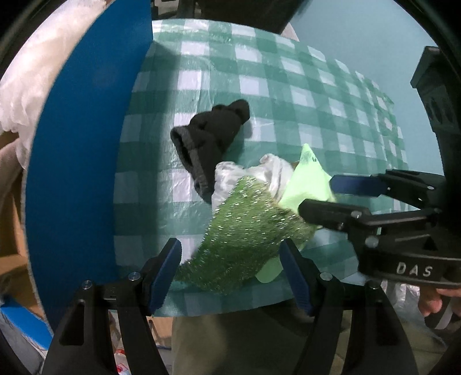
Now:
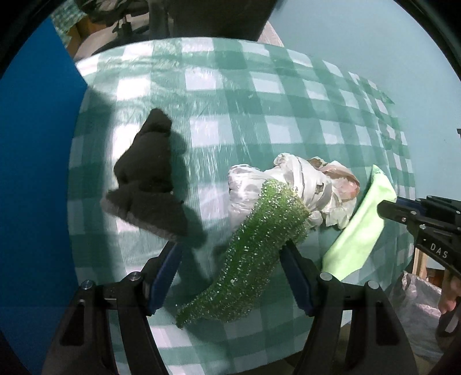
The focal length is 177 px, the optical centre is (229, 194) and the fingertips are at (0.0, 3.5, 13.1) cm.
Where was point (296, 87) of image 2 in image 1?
[313, 73]
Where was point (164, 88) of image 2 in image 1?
[219, 53]
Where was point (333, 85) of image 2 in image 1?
[341, 77]
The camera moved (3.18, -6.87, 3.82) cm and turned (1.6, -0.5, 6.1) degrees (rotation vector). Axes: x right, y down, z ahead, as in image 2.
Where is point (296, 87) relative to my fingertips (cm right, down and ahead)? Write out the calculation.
In image 1: (313, 73)
Lens distortion: too large to triangulate
Depth by eye ≈ 16.6 cm
Right of the camera ≈ 7.7 cm
Down from the camera ≈ -12.2 cm
From the fingertips = (right, down, depth) - fingertips = (7.7, -12.2, 16.6) - (0.0, 3.5, 13.1) = (7.7, -15.7, 3.5) cm
Between the fingers? no
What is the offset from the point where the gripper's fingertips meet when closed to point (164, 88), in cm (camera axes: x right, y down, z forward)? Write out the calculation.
In image 1: (219, 53)
Lens distortion: too large to triangulate
Depth by eye ≈ 13.4 cm
Right of the camera ≈ -6.0 cm
Down from the camera ≈ -9.8 cm
From the fingertips = (right, down, depth) - fingertips = (-6.0, -9.8, 13.4) - (0.0, 3.5, 13.1) = (-6.0, -13.3, 0.3) cm
Between the fingers? no
